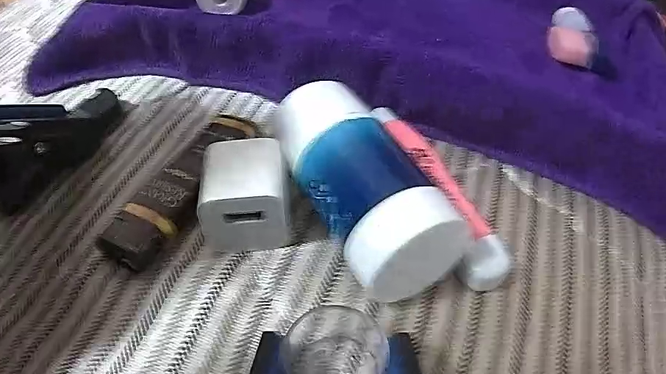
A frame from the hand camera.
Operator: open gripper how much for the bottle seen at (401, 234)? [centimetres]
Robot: 3.1 cm
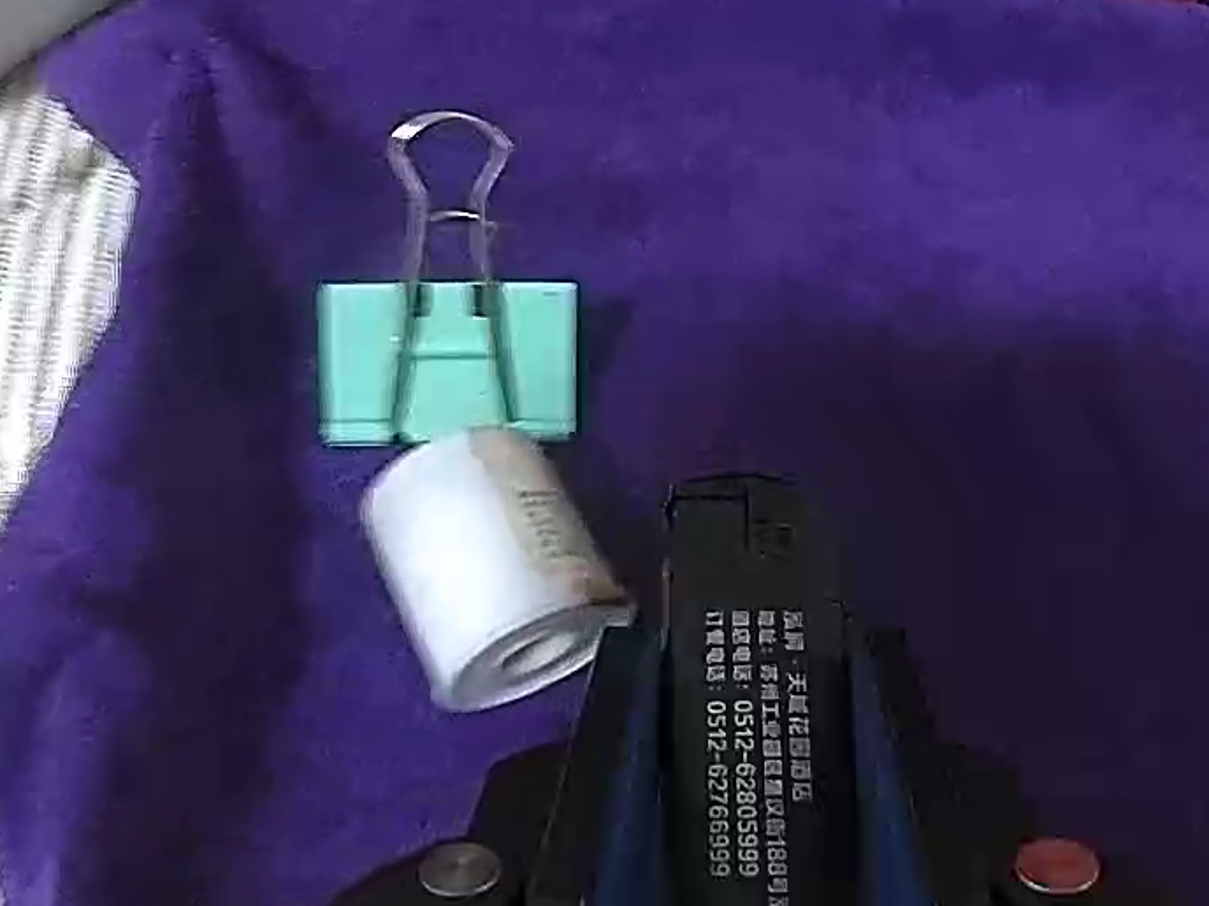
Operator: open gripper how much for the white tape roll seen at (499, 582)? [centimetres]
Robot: 2.8 cm
